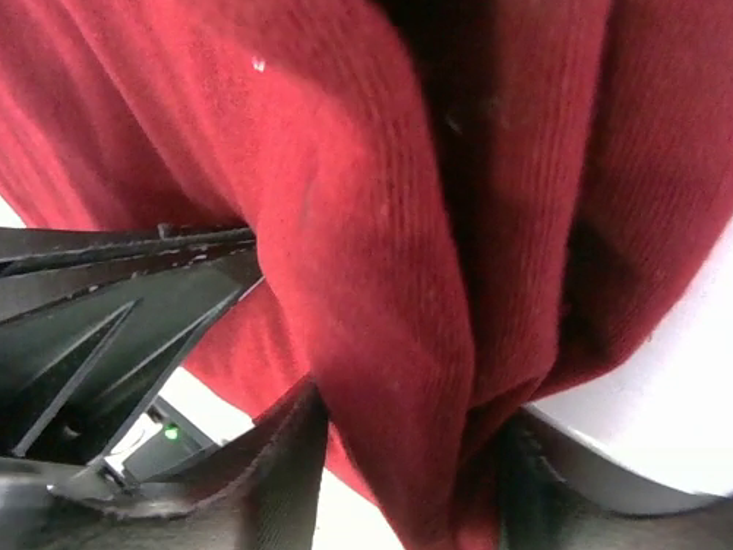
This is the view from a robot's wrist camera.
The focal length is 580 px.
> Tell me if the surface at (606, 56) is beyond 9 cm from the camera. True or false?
false
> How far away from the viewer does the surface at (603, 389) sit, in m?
It's roughly 0.115 m from the lens.
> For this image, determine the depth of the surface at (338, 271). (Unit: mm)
Its depth is about 88 mm.
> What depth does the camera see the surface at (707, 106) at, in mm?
Roughly 65 mm.
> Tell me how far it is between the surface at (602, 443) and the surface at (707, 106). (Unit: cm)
Looks like 8.7 cm.
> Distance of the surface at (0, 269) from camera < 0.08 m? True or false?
false
